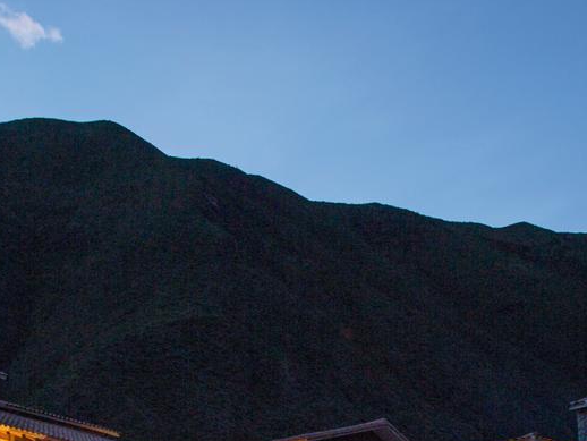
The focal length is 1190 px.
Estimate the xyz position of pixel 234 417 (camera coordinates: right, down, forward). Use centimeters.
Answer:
(-353, 1177, 7063)

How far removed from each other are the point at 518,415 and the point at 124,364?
26.8 m

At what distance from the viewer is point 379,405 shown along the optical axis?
77.3 meters

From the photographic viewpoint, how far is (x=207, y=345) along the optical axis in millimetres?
76035

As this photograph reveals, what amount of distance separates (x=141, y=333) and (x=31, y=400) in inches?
365

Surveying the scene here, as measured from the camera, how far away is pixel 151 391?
7023cm

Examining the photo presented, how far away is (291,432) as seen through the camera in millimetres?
70390

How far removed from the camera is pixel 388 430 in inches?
1179

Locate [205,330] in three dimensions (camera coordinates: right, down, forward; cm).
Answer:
(-572, 718, 7744)

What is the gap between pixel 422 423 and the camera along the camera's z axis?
2974 inches

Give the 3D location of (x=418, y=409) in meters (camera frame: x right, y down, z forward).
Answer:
(8.19, 12.41, 78.34)

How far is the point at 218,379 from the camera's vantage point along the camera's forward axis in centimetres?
7348

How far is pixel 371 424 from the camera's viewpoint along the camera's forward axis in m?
29.3

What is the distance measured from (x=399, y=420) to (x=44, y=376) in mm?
22488

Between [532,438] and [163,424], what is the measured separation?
156ft

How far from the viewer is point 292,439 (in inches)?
1058

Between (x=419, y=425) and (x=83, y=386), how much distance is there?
21274mm

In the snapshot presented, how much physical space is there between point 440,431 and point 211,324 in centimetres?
1625
